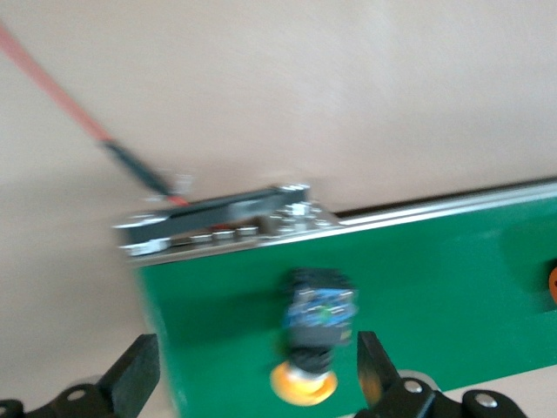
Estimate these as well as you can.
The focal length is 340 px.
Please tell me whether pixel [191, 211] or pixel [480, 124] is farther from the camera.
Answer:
Pixel [480, 124].
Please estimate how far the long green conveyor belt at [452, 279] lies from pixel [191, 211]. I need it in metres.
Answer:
Approximately 0.188m.
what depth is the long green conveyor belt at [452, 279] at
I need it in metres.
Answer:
Approximately 0.240m.
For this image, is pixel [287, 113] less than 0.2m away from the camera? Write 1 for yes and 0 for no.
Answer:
0
